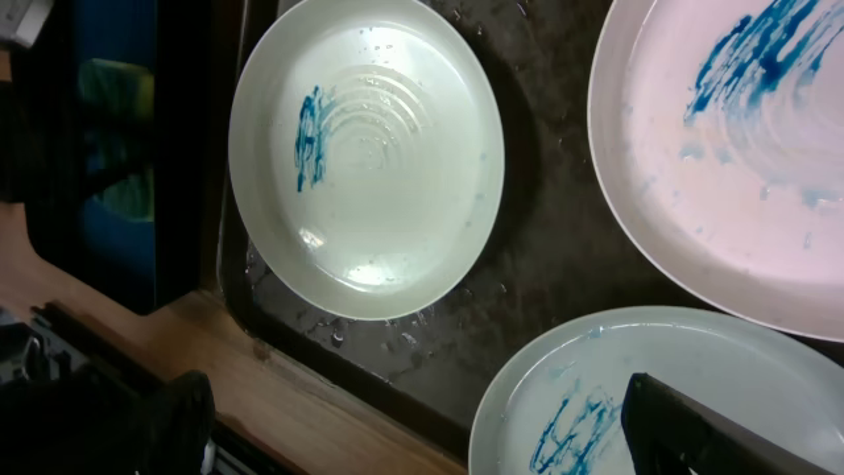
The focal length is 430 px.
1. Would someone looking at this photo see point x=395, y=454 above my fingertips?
no
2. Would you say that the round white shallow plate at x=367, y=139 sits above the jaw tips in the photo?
yes
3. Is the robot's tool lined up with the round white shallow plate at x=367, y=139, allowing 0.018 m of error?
no
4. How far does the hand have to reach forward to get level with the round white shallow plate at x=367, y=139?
0.183 m
